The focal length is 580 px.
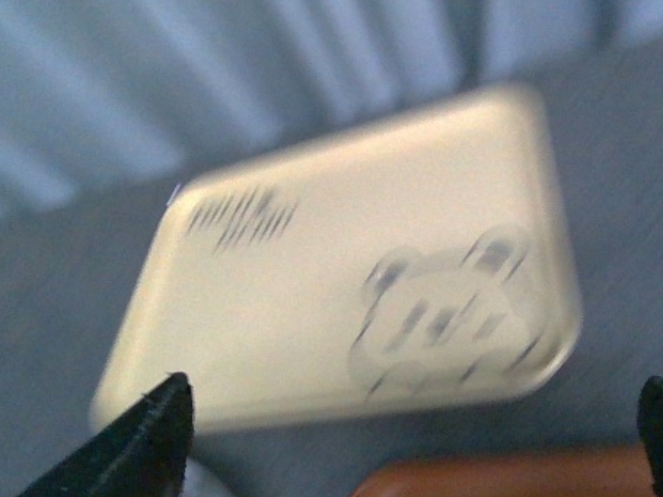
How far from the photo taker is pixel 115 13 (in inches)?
18.50

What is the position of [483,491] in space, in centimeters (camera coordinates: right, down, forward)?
(7.0, 11.2, 25.9)

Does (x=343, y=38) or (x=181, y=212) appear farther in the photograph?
(x=181, y=212)

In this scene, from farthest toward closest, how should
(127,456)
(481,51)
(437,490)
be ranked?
1. (481,51)
2. (437,490)
3. (127,456)

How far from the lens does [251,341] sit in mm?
390

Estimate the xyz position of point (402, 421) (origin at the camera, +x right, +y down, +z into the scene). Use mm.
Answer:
(38, 91, 302)

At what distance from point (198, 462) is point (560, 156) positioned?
297 mm

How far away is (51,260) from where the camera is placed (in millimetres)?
596

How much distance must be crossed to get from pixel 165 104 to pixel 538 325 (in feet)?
1.30

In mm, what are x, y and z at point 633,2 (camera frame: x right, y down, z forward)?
(210, -172, 392)

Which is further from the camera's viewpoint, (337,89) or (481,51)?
(337,89)

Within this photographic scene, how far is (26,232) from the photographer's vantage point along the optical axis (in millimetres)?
661

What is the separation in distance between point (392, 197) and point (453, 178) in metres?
0.05

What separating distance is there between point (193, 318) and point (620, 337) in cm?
29.1

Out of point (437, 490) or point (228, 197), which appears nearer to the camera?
point (437, 490)

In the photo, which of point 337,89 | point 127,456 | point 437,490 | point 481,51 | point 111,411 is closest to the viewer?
point 127,456

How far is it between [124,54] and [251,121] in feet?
0.39

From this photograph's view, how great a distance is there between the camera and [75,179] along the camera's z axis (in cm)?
62.4

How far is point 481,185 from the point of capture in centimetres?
38.6

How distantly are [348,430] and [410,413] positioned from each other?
36 millimetres

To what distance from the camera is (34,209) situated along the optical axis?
677 mm

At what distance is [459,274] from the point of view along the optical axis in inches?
13.61

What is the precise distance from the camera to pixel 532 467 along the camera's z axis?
254 millimetres
